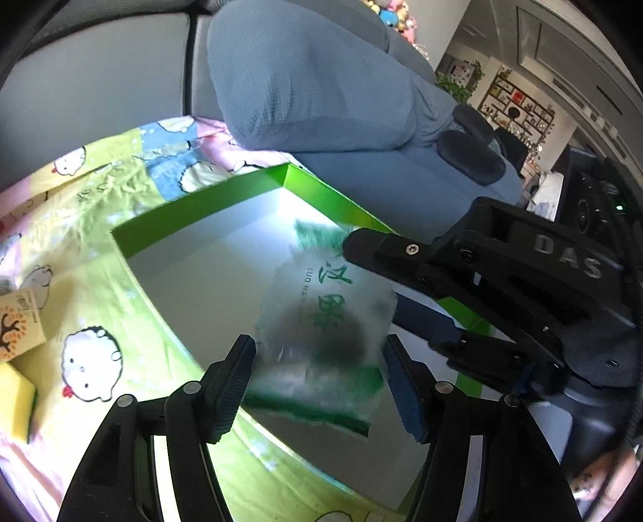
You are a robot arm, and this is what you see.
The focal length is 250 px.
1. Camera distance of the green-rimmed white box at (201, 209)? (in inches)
8 inches
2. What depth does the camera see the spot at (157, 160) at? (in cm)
31 centimetres
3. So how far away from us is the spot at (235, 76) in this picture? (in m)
0.29 metres
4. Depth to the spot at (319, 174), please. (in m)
0.41 metres
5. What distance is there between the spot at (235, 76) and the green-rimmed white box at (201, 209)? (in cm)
28 centimetres
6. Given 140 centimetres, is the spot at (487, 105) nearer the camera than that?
no
